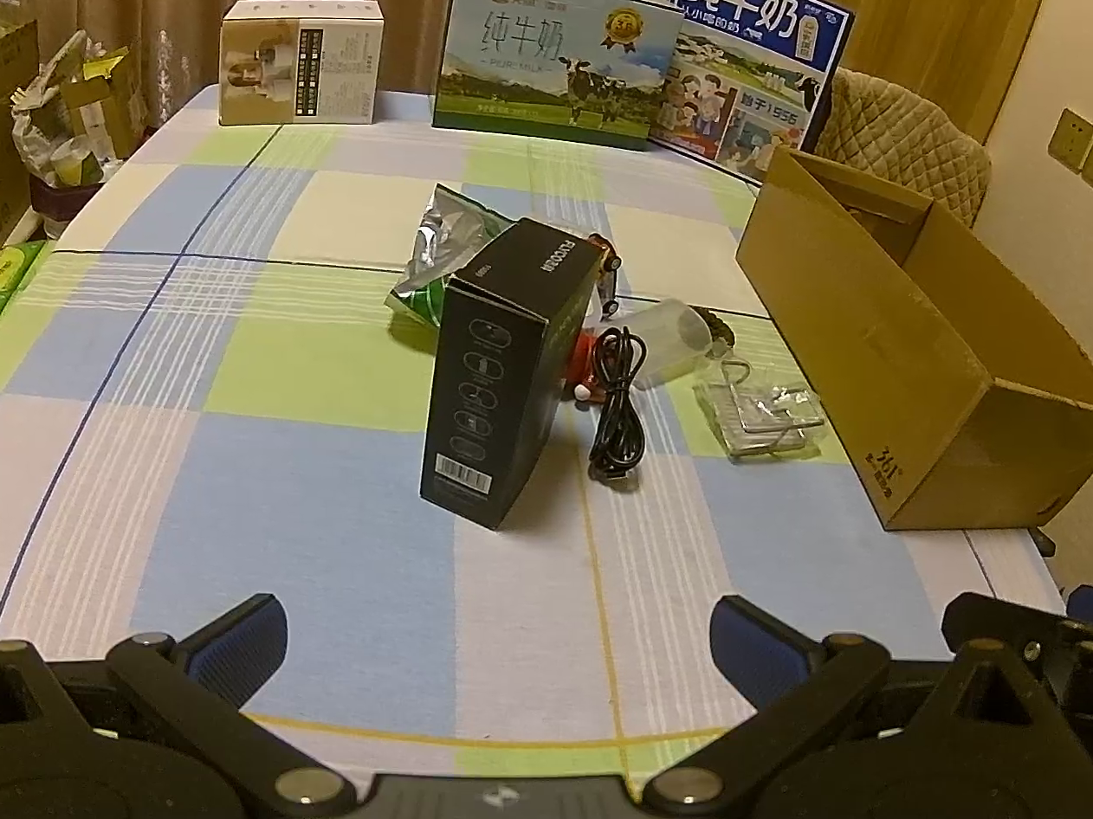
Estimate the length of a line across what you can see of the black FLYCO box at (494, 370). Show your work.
Real span ≈ 14.7 cm
Opposite edges: (453, 512), (539, 222)
Span in the image = sqrt((539 - 453)^2 + (512 - 222)^2) = 302 px
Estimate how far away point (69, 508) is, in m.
0.28
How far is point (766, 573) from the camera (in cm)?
33.4
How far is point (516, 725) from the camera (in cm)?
25.6
